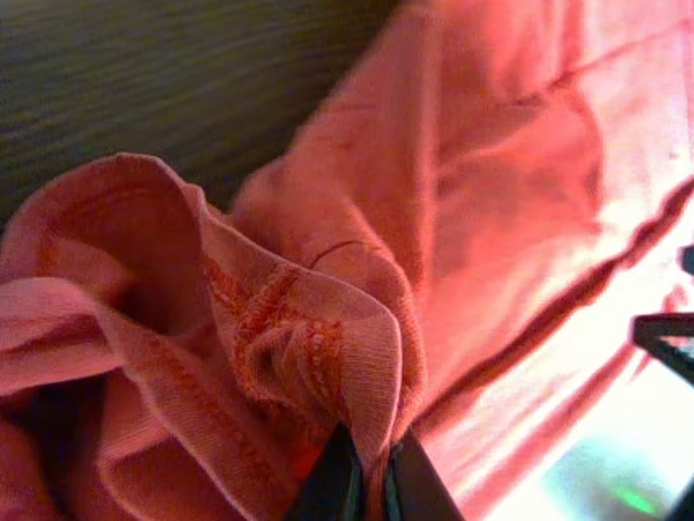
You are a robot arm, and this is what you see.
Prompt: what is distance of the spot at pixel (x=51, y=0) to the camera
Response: The estimated depth of the spot at pixel (x=51, y=0) from the camera is 17.2 cm.

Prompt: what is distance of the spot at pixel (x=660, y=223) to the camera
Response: The estimated depth of the spot at pixel (x=660, y=223) from the camera is 38.7 cm.

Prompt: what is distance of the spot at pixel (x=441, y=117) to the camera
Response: The estimated depth of the spot at pixel (x=441, y=117) from the camera is 26.0 cm.

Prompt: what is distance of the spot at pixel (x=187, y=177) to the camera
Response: The estimated depth of the spot at pixel (x=187, y=177) from the camera is 20.3 cm.

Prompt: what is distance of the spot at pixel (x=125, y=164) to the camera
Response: The estimated depth of the spot at pixel (x=125, y=164) from the camera is 17.6 cm.

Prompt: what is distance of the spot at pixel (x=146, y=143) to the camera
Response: The estimated depth of the spot at pixel (x=146, y=143) from the camera is 19.4 cm.

